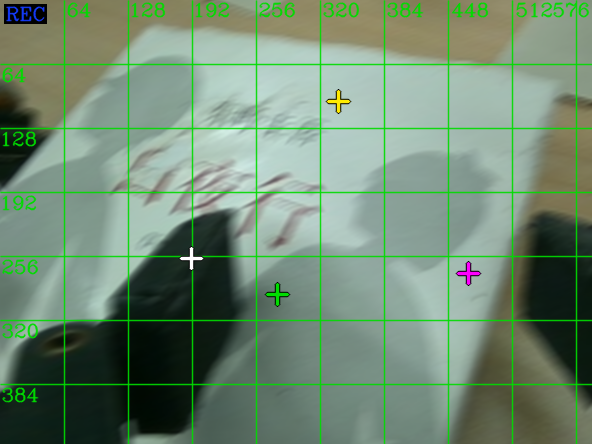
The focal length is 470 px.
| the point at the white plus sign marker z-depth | 7.4 cm. |
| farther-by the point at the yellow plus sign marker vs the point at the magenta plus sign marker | 3.5 cm. |
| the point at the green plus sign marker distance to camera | 9.1 cm. |
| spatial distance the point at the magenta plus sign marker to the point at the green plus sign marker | 4.1 cm. |
